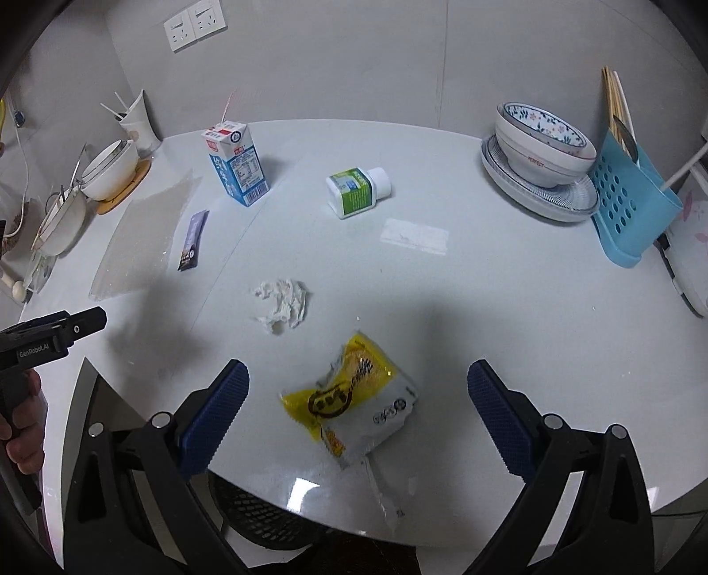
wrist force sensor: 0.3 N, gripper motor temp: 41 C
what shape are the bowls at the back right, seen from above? Round
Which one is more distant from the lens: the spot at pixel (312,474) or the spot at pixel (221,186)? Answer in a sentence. My answer is the spot at pixel (221,186).
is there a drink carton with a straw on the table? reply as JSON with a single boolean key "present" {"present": true}
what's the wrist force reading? The wrist force sensor reads 0.3 N.
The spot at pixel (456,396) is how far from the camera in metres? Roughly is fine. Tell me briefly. Depth: 0.20 meters.
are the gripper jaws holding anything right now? No, nothing is held between the gripper jaws.
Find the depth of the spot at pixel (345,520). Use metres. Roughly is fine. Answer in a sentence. It's about 0.16 meters away.
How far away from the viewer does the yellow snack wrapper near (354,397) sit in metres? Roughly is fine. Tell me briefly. 0.20 meters.
